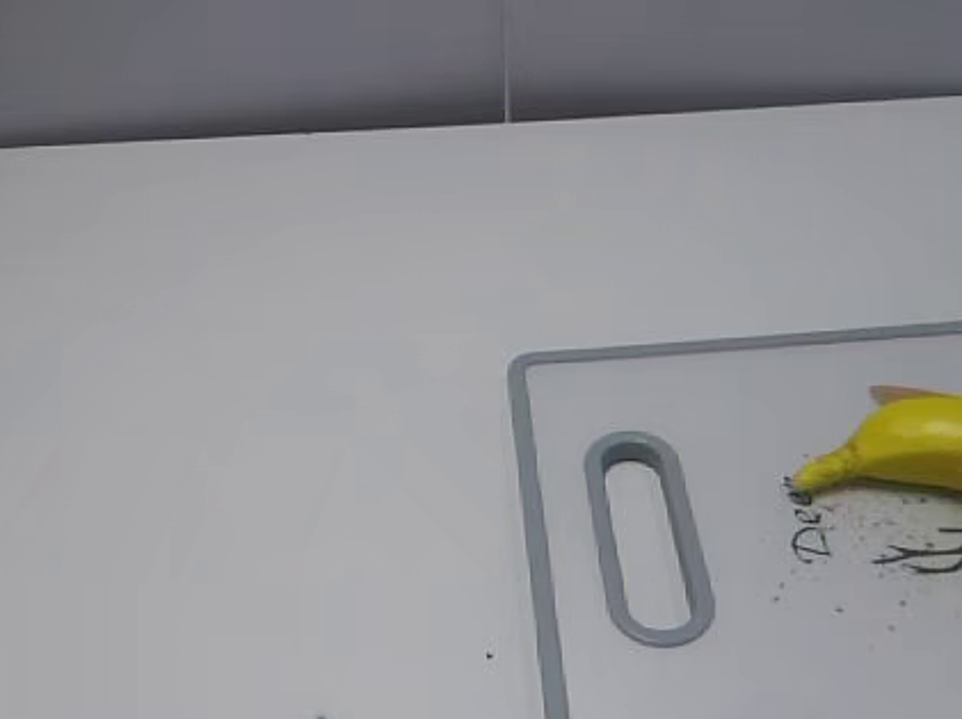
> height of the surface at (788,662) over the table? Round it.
roughly 0 cm
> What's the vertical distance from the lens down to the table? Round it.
roughly 35 cm
